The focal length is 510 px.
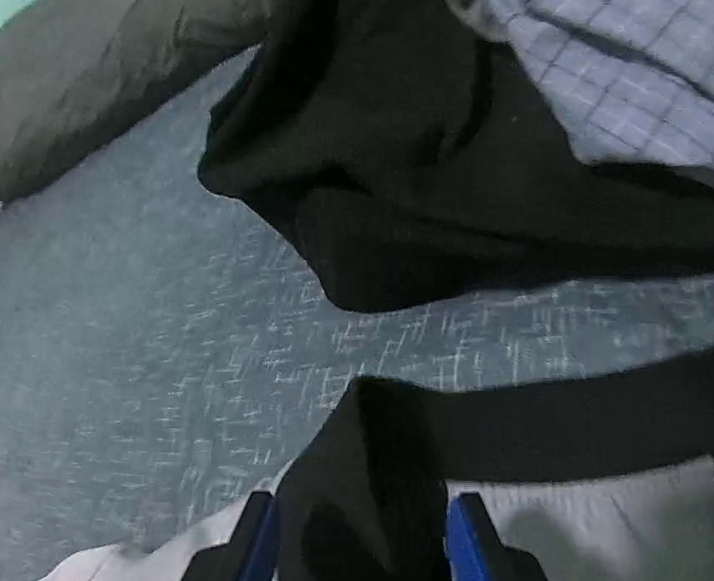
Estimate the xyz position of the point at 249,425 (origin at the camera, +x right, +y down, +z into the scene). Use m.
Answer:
(-0.051, 0.063, 0.229)

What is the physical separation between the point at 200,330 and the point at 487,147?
0.194 metres

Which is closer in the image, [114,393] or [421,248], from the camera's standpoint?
[421,248]

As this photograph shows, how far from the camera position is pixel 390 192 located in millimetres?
189

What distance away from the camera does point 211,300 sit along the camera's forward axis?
0.303 m

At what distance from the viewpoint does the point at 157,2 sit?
1.565ft

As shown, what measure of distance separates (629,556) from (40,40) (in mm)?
898

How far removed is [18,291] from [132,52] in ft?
1.032

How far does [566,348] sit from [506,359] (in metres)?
0.025

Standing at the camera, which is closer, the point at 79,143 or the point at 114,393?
the point at 114,393

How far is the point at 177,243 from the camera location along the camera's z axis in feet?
1.209

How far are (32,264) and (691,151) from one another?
2.153ft

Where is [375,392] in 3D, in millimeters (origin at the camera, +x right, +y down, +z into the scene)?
(6, 35, 174)

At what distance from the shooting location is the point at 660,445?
5.34 inches

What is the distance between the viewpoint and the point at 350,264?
0.219 meters

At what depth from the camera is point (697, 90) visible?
0.467ft

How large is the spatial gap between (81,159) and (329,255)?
0.608m

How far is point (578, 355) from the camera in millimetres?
178

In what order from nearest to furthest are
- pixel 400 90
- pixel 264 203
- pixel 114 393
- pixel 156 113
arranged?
pixel 400 90 < pixel 264 203 < pixel 114 393 < pixel 156 113

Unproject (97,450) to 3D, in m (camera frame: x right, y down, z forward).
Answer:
(-0.165, 0.095, 0.279)

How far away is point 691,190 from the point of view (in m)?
0.161

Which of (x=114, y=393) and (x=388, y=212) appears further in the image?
(x=114, y=393)

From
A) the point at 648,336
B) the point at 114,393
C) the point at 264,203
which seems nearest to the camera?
the point at 648,336
